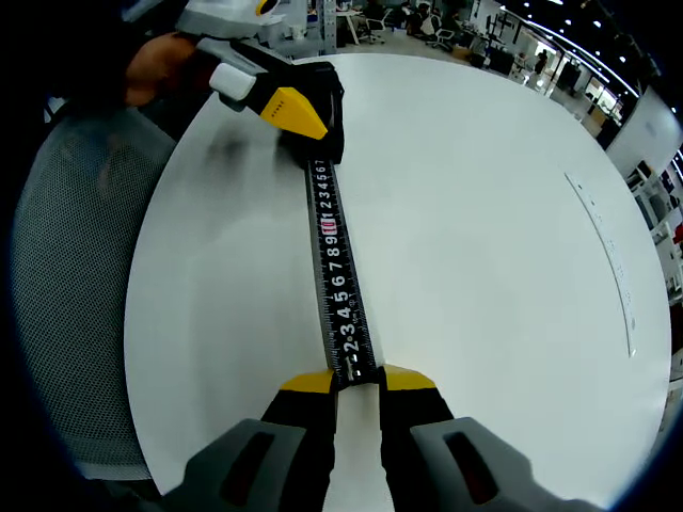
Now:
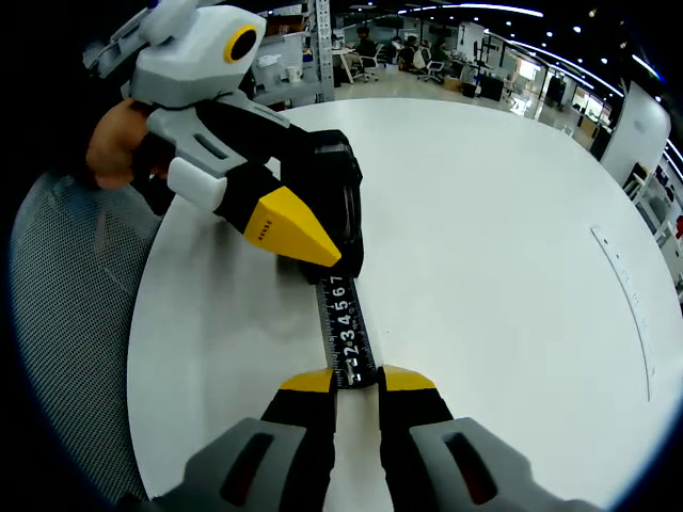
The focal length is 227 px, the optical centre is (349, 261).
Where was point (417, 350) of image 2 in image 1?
[384, 211]
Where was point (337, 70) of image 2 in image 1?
[342, 31]
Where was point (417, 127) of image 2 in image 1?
[406, 75]
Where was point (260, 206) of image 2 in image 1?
[278, 91]
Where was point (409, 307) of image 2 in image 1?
[379, 183]
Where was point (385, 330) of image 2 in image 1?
[358, 195]
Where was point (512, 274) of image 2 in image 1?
[474, 177]
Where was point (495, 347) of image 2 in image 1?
[455, 222]
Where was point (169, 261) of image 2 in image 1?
[183, 169]
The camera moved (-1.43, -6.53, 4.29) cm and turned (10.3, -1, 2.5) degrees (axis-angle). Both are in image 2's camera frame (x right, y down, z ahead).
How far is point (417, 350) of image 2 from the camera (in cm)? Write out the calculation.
Match in image 1: (384, 211)
Lens distortion: too large to triangulate
Depth by eye: about 13.2 cm
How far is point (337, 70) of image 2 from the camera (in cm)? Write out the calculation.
Match in image 1: (342, 31)
Lens distortion: too large to triangulate
Depth by eye: about 285.6 cm
